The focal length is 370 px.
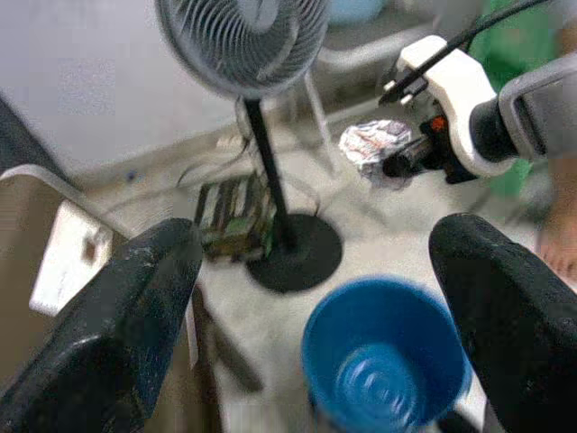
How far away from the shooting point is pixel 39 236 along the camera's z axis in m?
0.258

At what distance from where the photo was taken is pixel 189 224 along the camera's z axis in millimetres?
97

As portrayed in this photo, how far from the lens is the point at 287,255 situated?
3.289 feet

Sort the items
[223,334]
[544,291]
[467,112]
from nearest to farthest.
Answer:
[544,291]
[467,112]
[223,334]

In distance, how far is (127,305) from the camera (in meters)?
0.062

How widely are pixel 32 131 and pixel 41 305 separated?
120.0 cm

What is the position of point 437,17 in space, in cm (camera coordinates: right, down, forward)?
(41.1, -55.4, 102.0)

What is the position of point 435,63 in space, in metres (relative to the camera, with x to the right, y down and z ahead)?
(0.108, -0.114, 0.272)

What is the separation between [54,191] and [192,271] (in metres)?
0.262

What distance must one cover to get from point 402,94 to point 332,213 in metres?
0.802

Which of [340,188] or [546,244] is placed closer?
[546,244]

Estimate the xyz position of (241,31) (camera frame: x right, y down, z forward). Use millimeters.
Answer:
(-71, -269, 532)

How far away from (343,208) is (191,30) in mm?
708

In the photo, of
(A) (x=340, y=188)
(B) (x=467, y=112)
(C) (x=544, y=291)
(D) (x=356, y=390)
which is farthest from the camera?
(A) (x=340, y=188)

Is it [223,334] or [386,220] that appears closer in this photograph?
[223,334]

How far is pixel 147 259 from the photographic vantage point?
0.072 m

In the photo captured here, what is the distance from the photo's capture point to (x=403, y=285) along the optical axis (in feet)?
2.218

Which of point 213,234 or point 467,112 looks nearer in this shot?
point 467,112

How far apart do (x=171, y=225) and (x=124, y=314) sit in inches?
1.30

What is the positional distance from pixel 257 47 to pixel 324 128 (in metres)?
0.624

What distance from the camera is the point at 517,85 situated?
0.239 m

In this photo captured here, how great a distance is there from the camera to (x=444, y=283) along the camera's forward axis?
9.6 cm

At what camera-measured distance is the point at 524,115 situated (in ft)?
0.773
